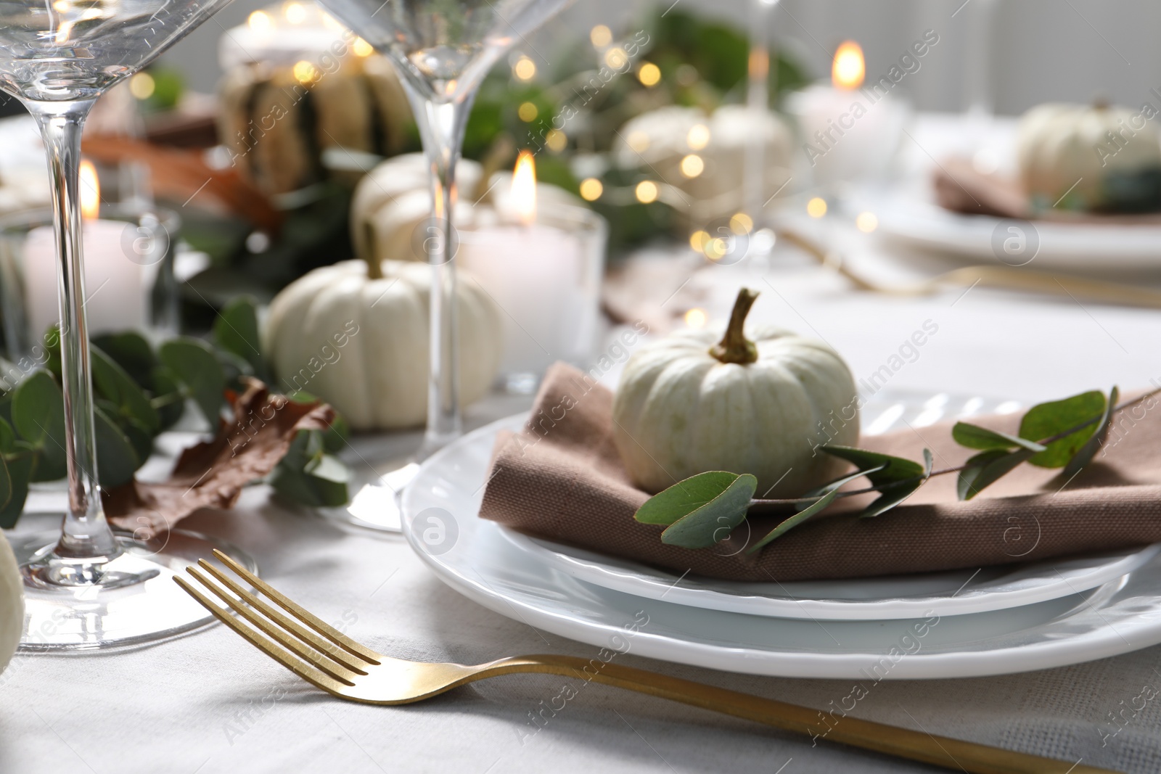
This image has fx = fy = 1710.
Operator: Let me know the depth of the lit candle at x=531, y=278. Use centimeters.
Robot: 72.5 centimeters
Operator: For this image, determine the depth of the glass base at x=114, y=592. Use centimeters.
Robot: 49.9 centimeters
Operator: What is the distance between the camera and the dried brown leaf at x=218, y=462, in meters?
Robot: 0.581 meters
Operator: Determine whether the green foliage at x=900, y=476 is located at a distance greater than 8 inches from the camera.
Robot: yes
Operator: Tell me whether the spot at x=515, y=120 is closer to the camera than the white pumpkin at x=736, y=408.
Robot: no
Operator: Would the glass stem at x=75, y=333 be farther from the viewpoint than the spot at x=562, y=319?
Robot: no
